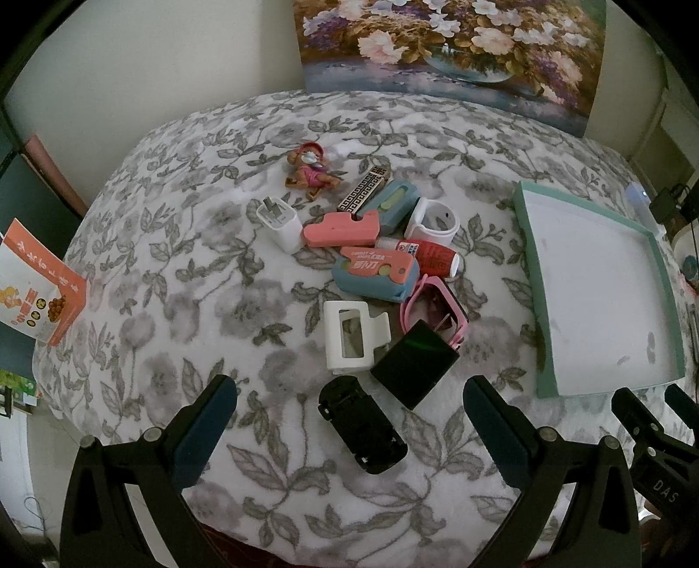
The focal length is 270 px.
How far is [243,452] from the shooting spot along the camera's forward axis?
0.182m

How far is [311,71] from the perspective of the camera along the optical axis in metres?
0.359

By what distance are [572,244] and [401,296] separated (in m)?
0.240

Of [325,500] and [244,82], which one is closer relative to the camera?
[325,500]

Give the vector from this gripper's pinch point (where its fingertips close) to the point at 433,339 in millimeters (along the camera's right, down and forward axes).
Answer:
(60, -7, 49)

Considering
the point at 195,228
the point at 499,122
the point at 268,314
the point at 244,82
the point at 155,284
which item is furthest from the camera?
the point at 244,82

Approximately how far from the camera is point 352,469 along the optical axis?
0.175 meters

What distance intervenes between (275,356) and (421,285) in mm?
133

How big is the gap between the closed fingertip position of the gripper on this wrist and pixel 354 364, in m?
0.062

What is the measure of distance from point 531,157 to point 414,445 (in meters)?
0.417

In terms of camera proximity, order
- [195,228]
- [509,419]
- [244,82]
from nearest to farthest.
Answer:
[509,419] < [195,228] < [244,82]

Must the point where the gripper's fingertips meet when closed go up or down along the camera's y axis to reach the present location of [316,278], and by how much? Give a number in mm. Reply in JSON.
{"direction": "up", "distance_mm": 54}

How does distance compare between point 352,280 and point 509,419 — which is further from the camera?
point 352,280

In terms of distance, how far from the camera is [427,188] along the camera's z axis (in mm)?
275

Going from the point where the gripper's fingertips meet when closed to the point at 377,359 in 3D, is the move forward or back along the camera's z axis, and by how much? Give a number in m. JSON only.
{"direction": "forward", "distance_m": 0.070}

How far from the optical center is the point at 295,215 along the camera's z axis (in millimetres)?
218

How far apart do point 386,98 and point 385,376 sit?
1.475ft

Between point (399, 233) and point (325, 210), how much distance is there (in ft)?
0.265

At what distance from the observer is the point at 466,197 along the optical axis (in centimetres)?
26.7

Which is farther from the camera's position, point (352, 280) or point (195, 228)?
point (195, 228)

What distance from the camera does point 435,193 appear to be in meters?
0.271

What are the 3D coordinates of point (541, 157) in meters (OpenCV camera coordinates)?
(0.305, -0.224, 0.296)

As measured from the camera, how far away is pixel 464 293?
224 mm

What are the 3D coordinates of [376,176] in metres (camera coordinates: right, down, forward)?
(0.031, -0.132, 0.266)

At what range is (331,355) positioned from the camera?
0.632 feet

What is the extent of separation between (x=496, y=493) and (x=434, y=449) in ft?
0.246

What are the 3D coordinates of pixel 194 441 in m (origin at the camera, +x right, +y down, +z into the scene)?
(-0.049, 0.045, 0.066)
